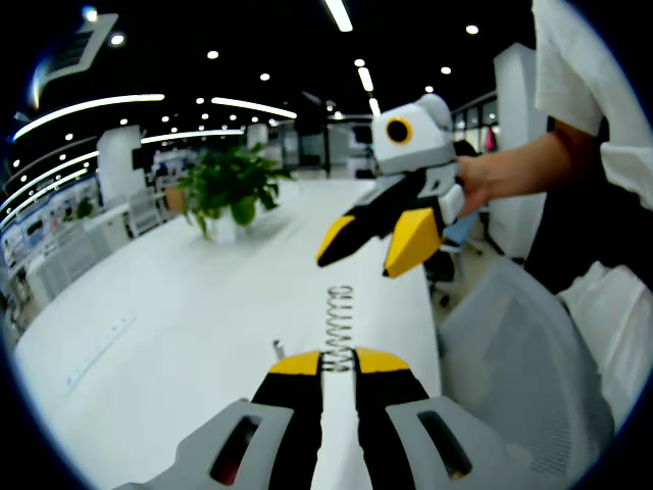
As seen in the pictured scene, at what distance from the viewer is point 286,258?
0.537m

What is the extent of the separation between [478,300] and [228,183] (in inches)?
24.49

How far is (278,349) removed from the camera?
23.2 cm

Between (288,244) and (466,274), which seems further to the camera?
(466,274)

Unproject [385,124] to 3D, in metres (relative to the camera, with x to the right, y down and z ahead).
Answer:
(0.049, -0.119, 0.176)

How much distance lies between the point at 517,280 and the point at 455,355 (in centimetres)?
13.6

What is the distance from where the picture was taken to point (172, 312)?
0.339 meters

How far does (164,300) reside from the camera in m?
0.369

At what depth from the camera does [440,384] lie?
0.725ft

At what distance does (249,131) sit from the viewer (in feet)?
15.722

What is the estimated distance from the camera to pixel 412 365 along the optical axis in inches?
10.03

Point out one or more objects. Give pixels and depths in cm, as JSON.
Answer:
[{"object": "potted plant", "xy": [231, 184], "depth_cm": 53.1}]

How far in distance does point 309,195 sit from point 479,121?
14.603 feet

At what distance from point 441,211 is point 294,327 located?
0.283m

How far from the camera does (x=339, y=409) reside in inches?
8.05

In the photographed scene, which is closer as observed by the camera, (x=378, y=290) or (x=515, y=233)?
(x=378, y=290)

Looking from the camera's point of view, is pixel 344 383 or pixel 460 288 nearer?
pixel 344 383

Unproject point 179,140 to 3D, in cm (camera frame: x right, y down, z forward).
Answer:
(-414.0, -295.4, 417.8)
